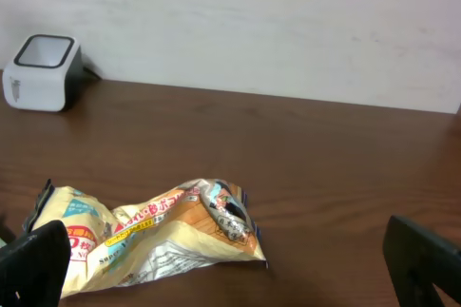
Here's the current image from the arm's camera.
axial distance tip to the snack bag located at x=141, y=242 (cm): 10.0
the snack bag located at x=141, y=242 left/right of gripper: left
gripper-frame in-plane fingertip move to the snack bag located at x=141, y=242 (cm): left 6.0, down 9.4
